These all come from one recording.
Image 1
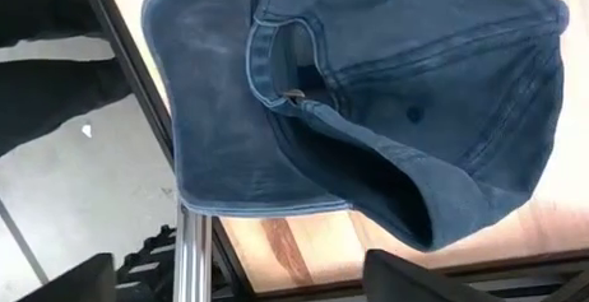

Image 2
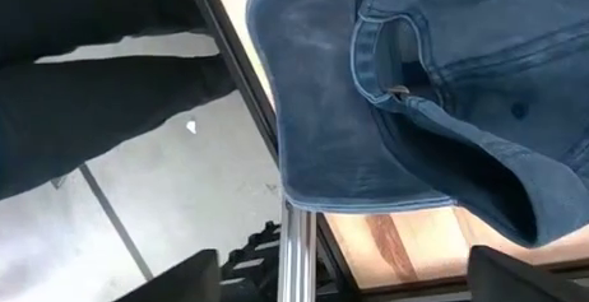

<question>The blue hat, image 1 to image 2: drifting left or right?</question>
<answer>right</answer>
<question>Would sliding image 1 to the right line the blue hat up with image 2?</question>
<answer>yes</answer>
